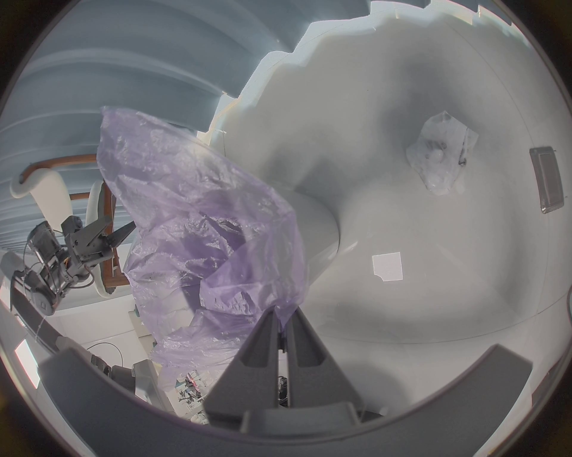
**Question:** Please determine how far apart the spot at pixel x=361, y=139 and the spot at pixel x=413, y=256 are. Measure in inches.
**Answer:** around 9.2 in

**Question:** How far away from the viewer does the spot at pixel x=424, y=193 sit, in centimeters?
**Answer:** around 19.9 cm

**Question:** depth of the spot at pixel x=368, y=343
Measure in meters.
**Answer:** around 0.272 m

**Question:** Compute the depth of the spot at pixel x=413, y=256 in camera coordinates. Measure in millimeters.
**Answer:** around 219 mm

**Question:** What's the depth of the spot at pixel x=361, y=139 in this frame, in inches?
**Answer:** around 9.9 in

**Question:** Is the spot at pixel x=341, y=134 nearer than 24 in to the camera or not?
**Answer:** yes

